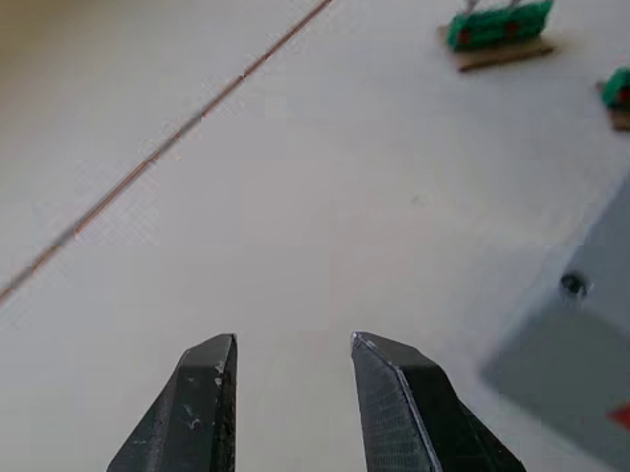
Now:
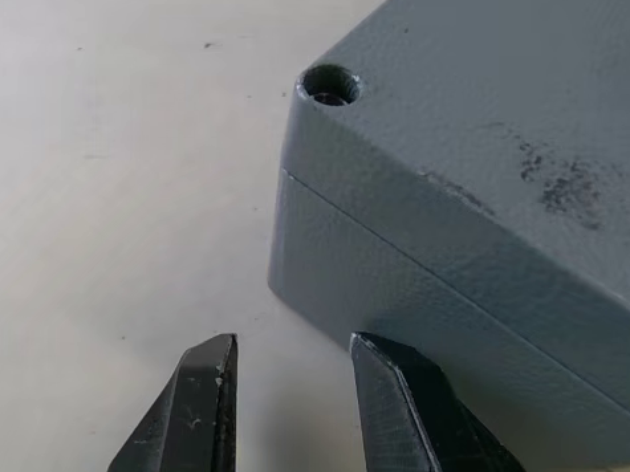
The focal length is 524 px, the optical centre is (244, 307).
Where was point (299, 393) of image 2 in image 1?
hidden
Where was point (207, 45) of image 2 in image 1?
[406, 195]
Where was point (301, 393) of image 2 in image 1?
hidden
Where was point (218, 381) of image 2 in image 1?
on the gripper
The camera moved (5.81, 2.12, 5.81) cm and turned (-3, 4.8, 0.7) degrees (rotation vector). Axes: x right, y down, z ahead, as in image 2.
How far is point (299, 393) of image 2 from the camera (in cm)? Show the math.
Match in image 1: hidden, so can't triangulate
Depth ≈ 10.9 cm
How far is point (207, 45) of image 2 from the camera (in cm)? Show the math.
Match in image 1: (406, 195)
Lens distortion: small
Without the rotation = (406, 195) rotated by (3, -4.8, -0.7) degrees = (359, 167)
Shift in x = 359 - 207 = 152 px
Pixels from centre = 359 - 244 = 115 px
Depth = (focal length · move right - pixels from centre · move ahead) / shift = (524 · 5.81 - 115 · 5.81) / 152 = (3044.44 - 668.15) / 152 = 2376.29 / 152 = 15.6 cm
